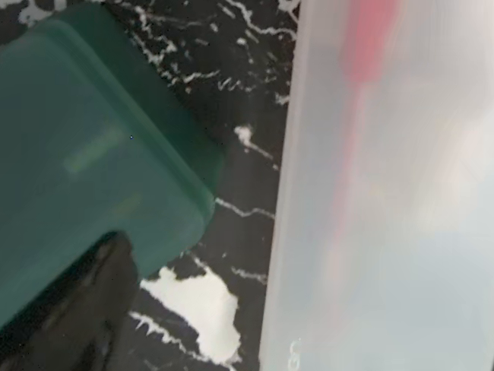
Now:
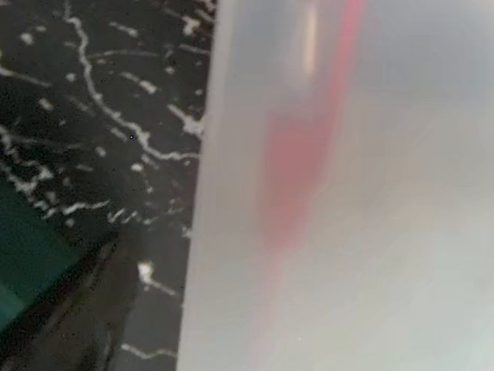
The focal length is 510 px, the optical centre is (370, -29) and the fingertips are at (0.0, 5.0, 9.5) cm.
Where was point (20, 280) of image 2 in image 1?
[161, 121]
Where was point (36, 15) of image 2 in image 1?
out of view
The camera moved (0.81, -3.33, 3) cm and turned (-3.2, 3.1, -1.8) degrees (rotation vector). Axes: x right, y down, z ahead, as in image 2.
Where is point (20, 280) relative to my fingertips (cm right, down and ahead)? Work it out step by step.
Same point in image 1: (161, 121)
Lens distortion: small
Corrected for the turn = (161, 121) rotated by (3.2, -3.1, 1.8) degrees = (127, 87)
Shift in y = 87 − 280 = -193 px
Pixels from centre = 87 − (-29) = 116 px
Depth = (focal length × move down − pixels from centre × move ahead) ÷ shift = (510 × (-3.33) − 116 × 3) ÷ (-193) = (-1698.3 − 348) ÷ (-193) = -2046.3 ÷ (-193) = 10.6 cm
Right of the camera ≈ -7.3 cm
Down from the camera ≈ 6.0 cm
Offset = (right, down, depth) − fingertips = (-7.3, 6.0, 10.6) − (0.0, 5.0, 9.5) = (-7.3, 1.0, 1.1) cm
Would closing now pinch that exact spot? no
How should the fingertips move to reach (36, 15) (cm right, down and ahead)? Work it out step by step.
Same point in image 1: out of view, so can't triangulate
Depth by eye ≈ 10.8 cm
Right of the camera = (x − centre x) × depth ÷ focal length = (36 − 370) × 10.8 ÷ 510 = -7.1 cm
Down from the camera = (y − centre y) × depth ÷ focal length = (15 − (-29)) × 10.8 ÷ 510 = 0.9 cm
Offset = (right, down, depth) − fingertips = (-7.1, 0.9, 10.8) − (0.0, 5.0, 9.5) = (-7.1, -4.1, 1.3) cm
Would closing now pinch that exact spot? no
